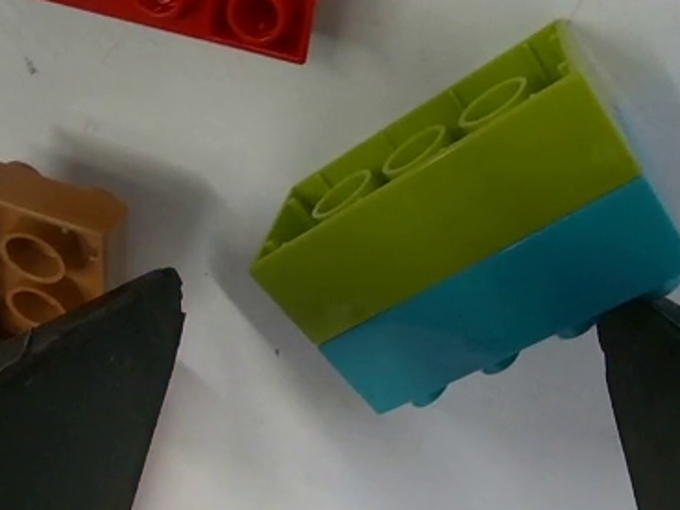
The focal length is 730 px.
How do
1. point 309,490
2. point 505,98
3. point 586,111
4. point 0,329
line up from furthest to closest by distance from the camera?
point 309,490
point 0,329
point 505,98
point 586,111

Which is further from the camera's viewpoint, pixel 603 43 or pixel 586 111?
pixel 603 43

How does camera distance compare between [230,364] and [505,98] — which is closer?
[505,98]

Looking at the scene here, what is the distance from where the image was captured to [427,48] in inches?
5.12

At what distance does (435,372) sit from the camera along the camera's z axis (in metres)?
0.129

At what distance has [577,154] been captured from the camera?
103mm

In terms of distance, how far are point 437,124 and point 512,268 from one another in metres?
0.034

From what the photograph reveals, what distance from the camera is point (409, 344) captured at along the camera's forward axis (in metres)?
0.126

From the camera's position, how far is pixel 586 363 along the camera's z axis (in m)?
0.160

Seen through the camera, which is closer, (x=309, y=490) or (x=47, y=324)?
(x=47, y=324)

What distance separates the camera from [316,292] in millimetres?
124

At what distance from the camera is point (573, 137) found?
10.2 centimetres

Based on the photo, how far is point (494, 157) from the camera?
4.17 inches

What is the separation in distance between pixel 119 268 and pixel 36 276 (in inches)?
0.62

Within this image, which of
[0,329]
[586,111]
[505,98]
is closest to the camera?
[586,111]

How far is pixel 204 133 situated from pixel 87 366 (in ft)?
0.178

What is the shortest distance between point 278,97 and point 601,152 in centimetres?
6.5

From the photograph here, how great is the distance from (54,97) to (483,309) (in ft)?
0.316

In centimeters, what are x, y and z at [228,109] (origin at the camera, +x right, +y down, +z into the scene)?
(-2.2, -2.9, 14.4)

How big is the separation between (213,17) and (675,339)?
0.285 feet

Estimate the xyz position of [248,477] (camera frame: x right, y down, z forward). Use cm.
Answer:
(-2.4, 5.9, 20.0)

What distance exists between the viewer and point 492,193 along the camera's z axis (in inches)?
4.27

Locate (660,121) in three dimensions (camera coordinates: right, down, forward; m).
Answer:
(0.059, -0.025, 0.128)
